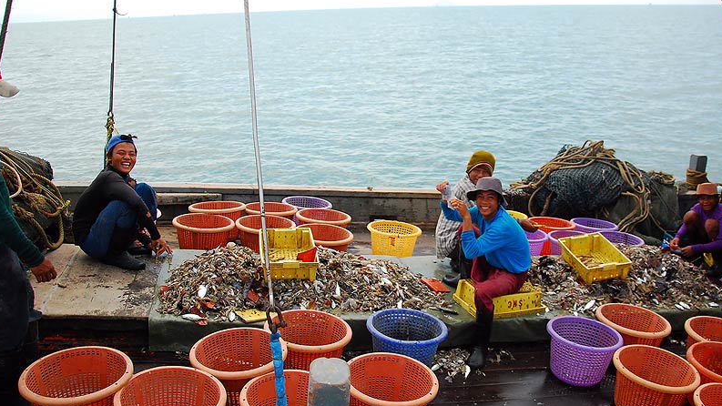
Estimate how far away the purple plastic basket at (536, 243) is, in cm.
645.3
